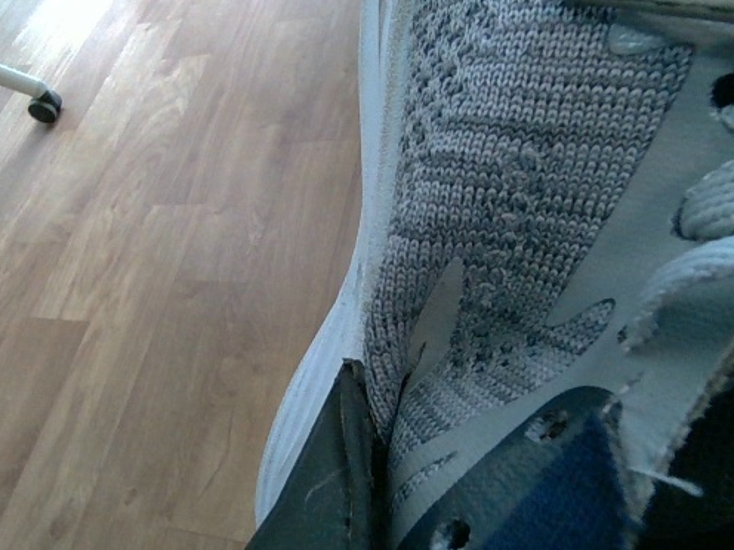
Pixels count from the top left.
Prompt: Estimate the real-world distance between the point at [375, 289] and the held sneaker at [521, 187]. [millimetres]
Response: 26 mm

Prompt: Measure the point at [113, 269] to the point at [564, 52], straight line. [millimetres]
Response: 830 mm

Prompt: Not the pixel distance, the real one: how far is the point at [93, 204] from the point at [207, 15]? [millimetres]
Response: 448 mm

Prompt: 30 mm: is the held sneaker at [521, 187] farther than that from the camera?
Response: Yes

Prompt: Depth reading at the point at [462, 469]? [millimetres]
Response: 73 mm

